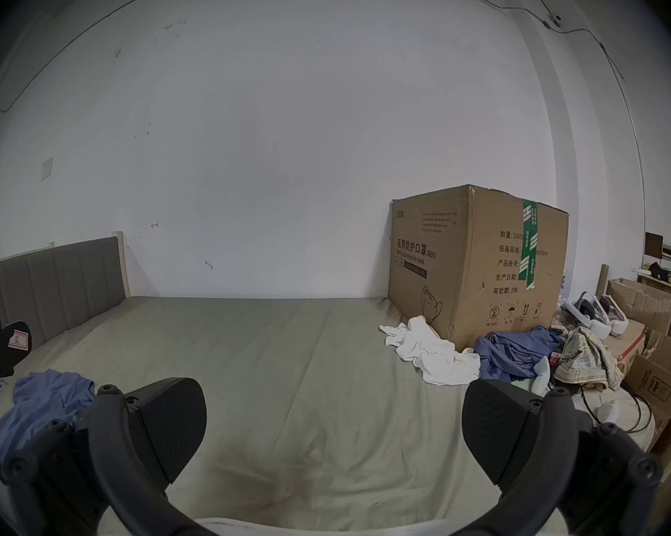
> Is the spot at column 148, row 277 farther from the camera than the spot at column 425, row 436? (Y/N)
Y
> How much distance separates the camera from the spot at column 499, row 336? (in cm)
57.8 cm
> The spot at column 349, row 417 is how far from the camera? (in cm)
39.6 cm
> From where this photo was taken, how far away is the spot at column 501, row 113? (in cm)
106.3 cm
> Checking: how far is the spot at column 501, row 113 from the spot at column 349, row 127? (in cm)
108.9 cm
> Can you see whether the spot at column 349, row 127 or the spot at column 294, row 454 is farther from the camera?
the spot at column 349, row 127
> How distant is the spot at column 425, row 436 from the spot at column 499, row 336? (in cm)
42.4 cm
